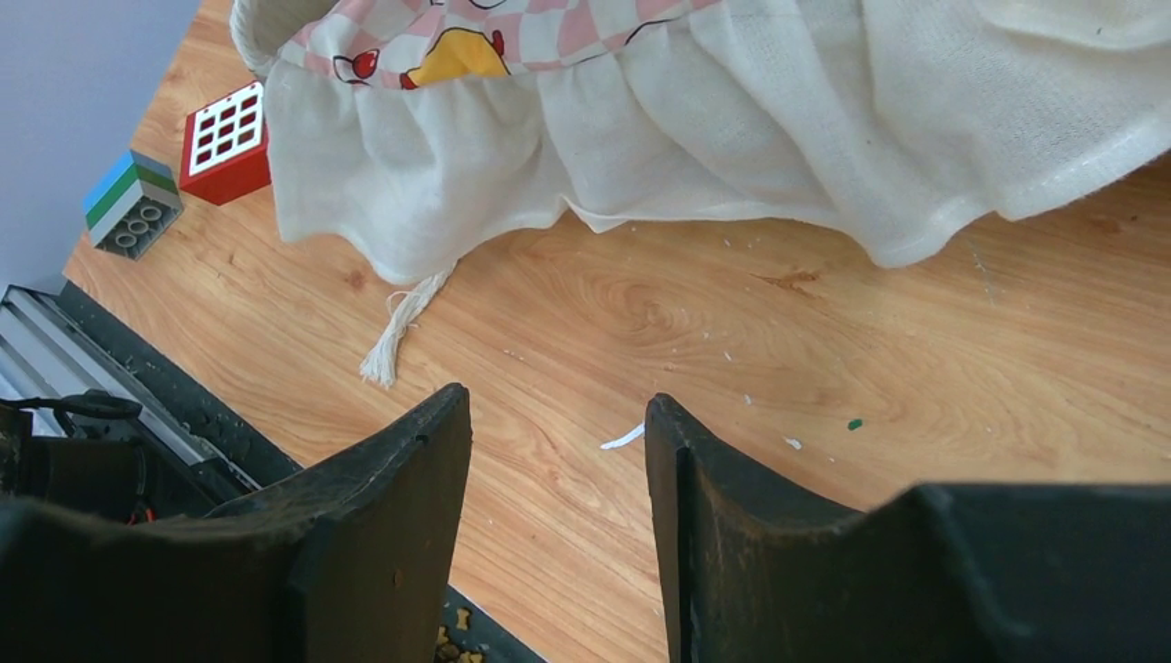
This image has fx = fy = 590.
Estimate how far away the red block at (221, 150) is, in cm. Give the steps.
True size ≈ 7.3 cm
Edges: (218, 100), (225, 202)
Size in the image = √((225 − 218)² + (202 − 100)²) = 102 px
Depth = focal length × true size / size in the image = 590 × 7.3 / 102 = 42.2 cm
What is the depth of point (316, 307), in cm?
38.4
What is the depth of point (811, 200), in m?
0.198
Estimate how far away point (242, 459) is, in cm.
39.5
